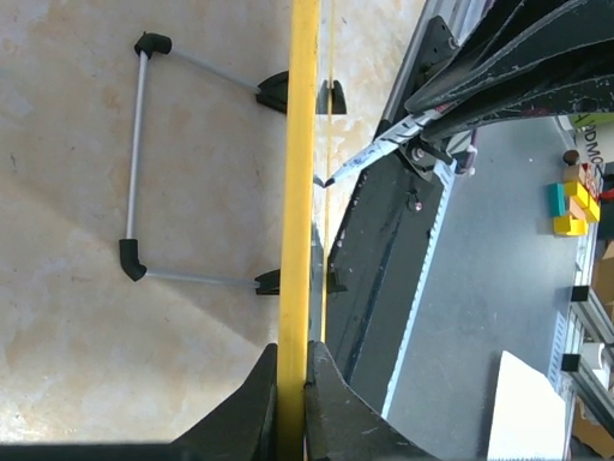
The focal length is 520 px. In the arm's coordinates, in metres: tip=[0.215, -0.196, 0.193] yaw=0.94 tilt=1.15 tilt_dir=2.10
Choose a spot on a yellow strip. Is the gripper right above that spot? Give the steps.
Yellow strip: at (294, 300)
Spot straight below the gripper: (72, 355)
Gap right in the picture: about -0.026 m, after correcting for the viewing angle (in raw pixels, the point is right of the landing spot)
Gap up in the picture: about 0.012 m
Picture right, in the arm's axes = (cos(yaw), sin(yaw)) = (cos(0.94), sin(0.94)) = (0.590, 0.808)
Picture up, in the arm's axes = (-sin(yaw), cos(yaw)) = (-0.808, 0.590)
Move = gap right * picture right + gap up * picture up = -0.026 * (0.590, 0.808) + 0.012 * (-0.808, 0.590) = (-0.025, -0.014) m
Target = tip + move = (0.215, -0.196) + (-0.025, -0.014) = (0.190, -0.210) m
Distance to move = sqrt((-0.025)^2 + (-0.014)^2) = 0.029 m
Lined up (within 0.02 m)? 0.029 >= 0.02, so no
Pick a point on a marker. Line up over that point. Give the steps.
Marker: at (414, 123)
Spot straight below the gripper: (72, 355)
Gap right in the picture: about 0.114 m
Gap up in the picture: about 0.119 m
Picture right, in the arm's axes = (cos(yaw), sin(yaw)) = (cos(0.94), sin(0.94)) = (0.590, 0.808)
Picture up, in the arm's axes = (-sin(yaw), cos(yaw)) = (-0.808, 0.590)
Move = gap right * picture right + gap up * picture up = 0.114 * (0.590, 0.808) + 0.119 * (-0.808, 0.590) = (-0.029, 0.162) m
Target = tip + move = (0.215, -0.196) + (-0.029, 0.162) = (0.186, -0.034) m
Distance to move = sqrt((-0.029)^2 + 0.162^2) = 0.165 m
Lined up before the move (within 0.02 m)? 0.165 >= 0.02, so no
